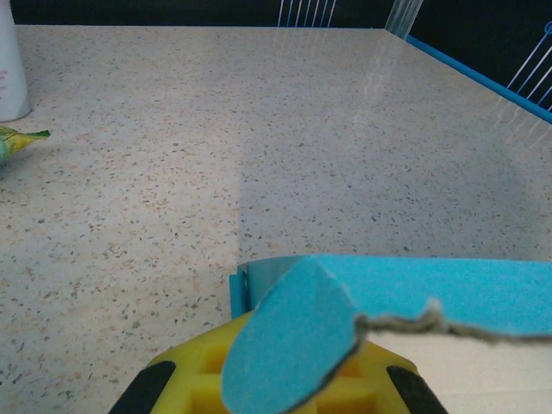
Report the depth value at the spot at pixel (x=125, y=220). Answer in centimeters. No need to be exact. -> The spot at pixel (x=125, y=220) sits about 21 centimeters away.
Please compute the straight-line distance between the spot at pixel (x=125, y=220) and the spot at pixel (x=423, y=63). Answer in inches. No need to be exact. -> Around 21 inches.
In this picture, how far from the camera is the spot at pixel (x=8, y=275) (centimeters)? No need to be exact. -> 17 centimeters or so.
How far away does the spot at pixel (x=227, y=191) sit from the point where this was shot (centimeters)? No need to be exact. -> Depth: 24 centimeters.
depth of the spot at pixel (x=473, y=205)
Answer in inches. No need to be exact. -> Close to 11 inches.
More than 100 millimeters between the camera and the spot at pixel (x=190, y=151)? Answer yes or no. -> Yes.
